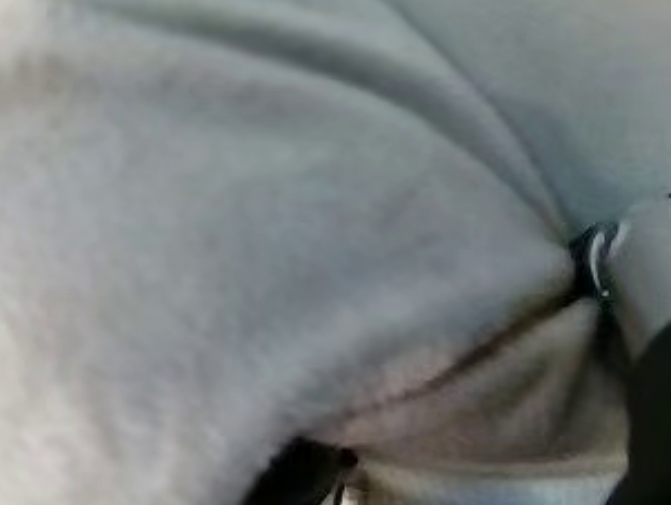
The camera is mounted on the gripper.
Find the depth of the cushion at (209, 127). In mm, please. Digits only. 91
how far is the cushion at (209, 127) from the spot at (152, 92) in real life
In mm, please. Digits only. 8
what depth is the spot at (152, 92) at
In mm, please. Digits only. 92
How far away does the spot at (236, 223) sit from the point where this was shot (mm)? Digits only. 87
